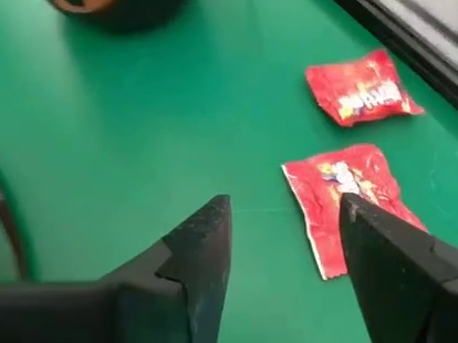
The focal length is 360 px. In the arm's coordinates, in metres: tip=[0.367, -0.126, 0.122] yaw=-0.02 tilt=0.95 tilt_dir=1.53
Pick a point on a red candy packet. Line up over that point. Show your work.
Red candy packet: at (360, 94)
Where the gripper would land: (261, 303)
Error right in the image ~ 0.079 m
Error up in the image ~ 0.150 m
Image right, in the arm's axes = (cos(yaw), sin(yaw)) = (cos(-0.02), sin(-0.02)) = (1.000, -0.020)
Image up, in the arm's axes = (-sin(yaw), cos(yaw)) = (0.020, 1.000)
Move = error right * image right + error up * image up = 0.079 * (1.000, -0.020) + 0.150 * (0.020, 1.000) = (0.082, 0.148) m
Goal = tip + move = (0.367, -0.126) + (0.082, 0.148) = (0.449, 0.022) m
Distance to move = sqrt(0.082**2 + 0.148**2) = 0.169 m
Lined up already (within 0.02 m)? 0.169 >= 0.02, so no
